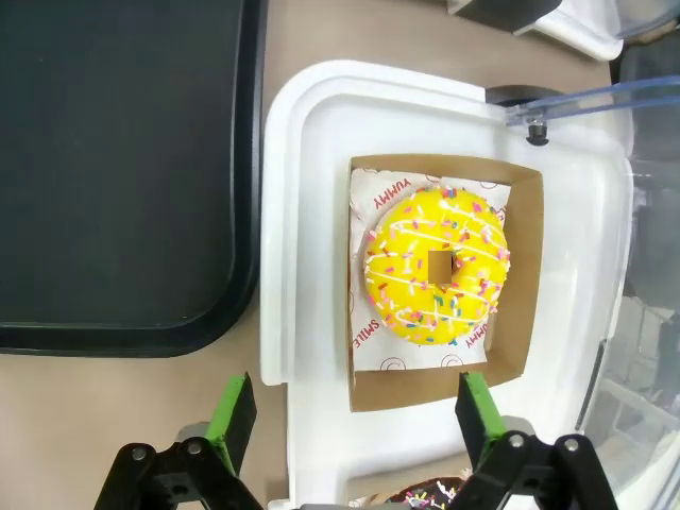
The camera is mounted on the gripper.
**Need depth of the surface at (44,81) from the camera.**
Maybe 15.9 centimeters.

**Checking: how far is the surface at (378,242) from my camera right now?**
Approximately 19.7 centimeters.

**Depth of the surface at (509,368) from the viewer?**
Roughly 24.0 centimeters from the viewpoint.

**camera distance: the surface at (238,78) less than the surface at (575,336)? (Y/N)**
Y.

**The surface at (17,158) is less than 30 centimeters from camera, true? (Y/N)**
Y.

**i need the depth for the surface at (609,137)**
Close to 24.7 centimeters.

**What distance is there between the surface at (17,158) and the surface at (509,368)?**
About 34.3 centimeters.

